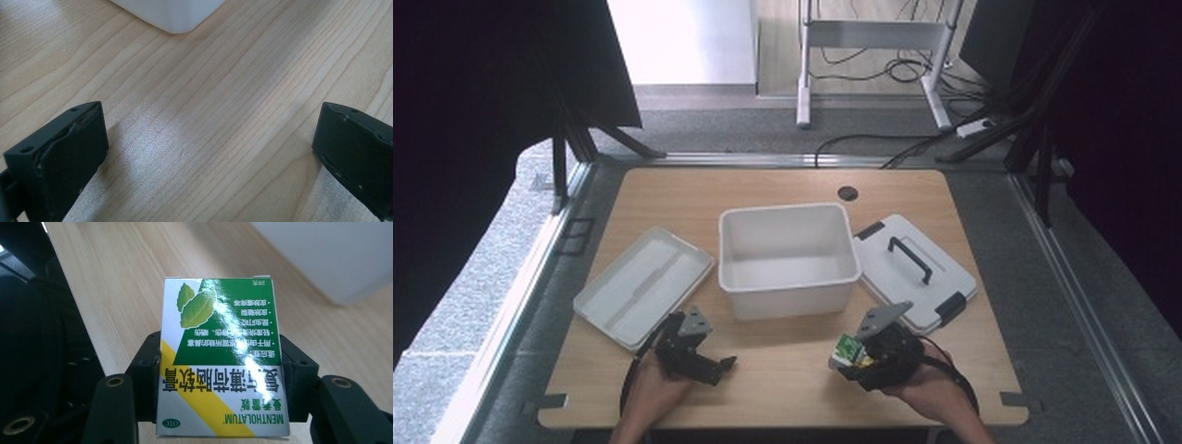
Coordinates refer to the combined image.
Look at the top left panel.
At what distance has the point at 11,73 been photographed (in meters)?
0.111

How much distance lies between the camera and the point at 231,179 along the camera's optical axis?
9.3 cm

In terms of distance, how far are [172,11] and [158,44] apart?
0.023 metres

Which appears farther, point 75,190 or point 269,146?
point 269,146

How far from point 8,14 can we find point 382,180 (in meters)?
0.197

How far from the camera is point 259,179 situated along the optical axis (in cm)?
9.3

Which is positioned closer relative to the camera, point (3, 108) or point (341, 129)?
point (341, 129)

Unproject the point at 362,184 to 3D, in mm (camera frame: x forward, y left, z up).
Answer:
(66, -53, -24)

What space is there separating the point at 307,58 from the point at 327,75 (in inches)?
0.54

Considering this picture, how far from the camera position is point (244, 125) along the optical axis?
0.337 feet

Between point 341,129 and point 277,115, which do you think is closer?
point 341,129

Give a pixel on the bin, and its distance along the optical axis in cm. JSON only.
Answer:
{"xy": [168, 13], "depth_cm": 10.5}

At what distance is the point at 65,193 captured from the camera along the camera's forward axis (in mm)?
62

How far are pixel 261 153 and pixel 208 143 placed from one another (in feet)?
0.083

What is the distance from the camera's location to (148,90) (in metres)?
0.109

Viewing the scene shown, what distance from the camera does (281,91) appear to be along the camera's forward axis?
11.1 cm

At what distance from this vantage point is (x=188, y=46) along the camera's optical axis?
12.1 cm

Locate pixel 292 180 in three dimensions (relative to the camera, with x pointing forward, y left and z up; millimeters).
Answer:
(93, -43, -31)
